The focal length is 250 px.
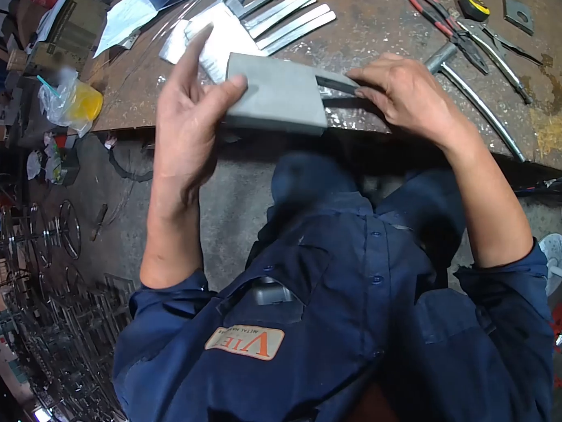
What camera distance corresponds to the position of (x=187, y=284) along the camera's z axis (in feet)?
1.04

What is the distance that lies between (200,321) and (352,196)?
43.6 centimetres

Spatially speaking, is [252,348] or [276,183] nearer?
[252,348]

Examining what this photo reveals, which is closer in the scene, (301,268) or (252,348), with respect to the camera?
(252,348)

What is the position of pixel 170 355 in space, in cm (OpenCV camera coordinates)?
(-11.1, 13.8, 19.6)

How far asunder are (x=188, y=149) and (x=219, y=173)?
3.246 ft

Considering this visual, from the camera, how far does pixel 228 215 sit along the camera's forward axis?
3.801ft

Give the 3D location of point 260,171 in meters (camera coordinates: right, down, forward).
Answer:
(-0.089, -0.170, 1.086)

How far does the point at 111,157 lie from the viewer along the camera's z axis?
1.37 m

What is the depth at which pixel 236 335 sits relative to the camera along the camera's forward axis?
0.754 ft

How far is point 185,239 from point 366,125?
0.29 meters

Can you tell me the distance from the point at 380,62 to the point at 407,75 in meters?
0.05

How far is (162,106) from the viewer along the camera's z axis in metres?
0.19

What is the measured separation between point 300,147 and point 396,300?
0.50 metres

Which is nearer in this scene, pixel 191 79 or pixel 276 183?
pixel 191 79

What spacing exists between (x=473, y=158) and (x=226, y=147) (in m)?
1.04

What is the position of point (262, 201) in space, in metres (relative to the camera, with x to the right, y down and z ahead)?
(-0.083, -0.040, 1.097)

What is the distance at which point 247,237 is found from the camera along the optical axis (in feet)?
3.74

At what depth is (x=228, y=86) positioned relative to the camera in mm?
188

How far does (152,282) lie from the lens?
30.5 cm

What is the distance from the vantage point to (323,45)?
342 mm
